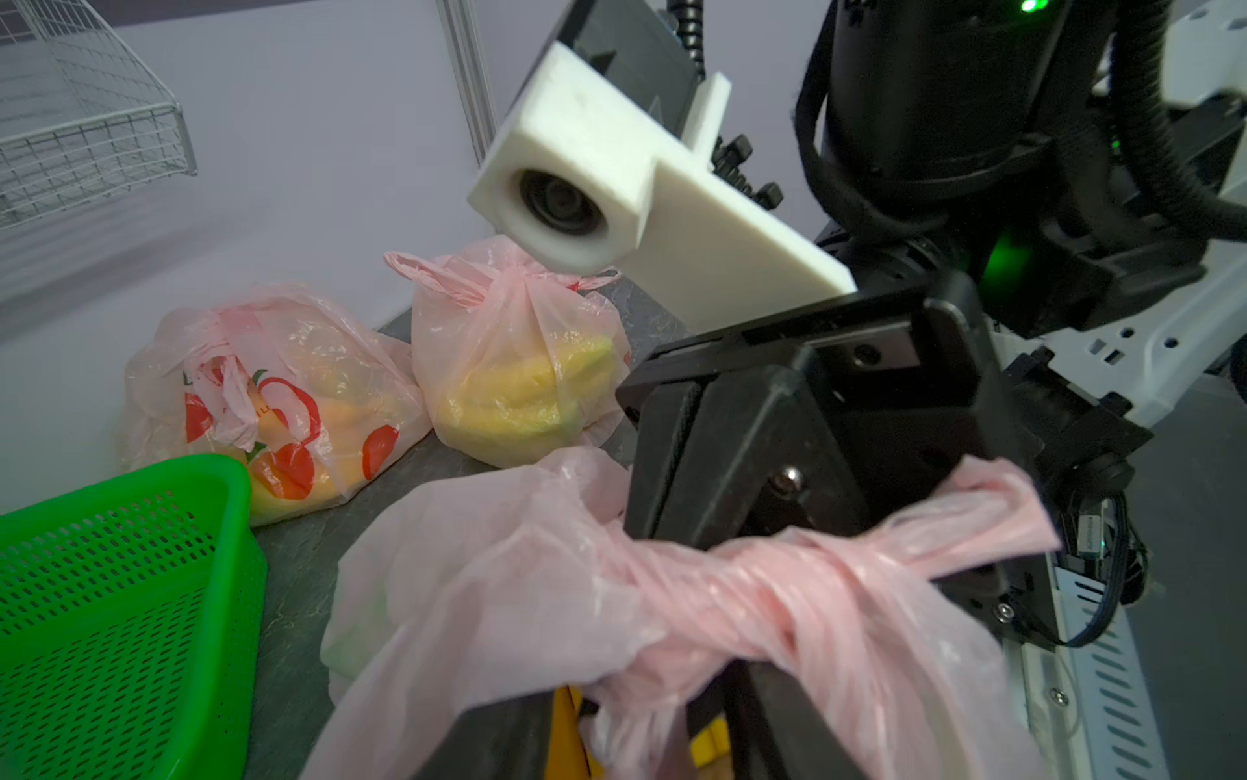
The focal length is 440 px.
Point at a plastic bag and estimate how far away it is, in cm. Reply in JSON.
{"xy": [521, 355], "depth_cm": 40.4}
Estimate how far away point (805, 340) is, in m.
0.099
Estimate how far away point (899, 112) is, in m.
0.103
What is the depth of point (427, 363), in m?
0.413
